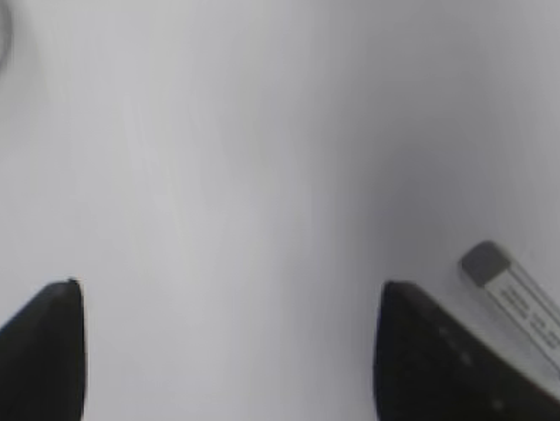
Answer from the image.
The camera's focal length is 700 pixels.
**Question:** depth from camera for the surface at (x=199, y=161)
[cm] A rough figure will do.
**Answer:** 28 cm, roughly.

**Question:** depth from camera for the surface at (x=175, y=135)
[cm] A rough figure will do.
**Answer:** 28 cm, roughly.

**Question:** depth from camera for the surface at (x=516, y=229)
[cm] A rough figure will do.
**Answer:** 28 cm, roughly.

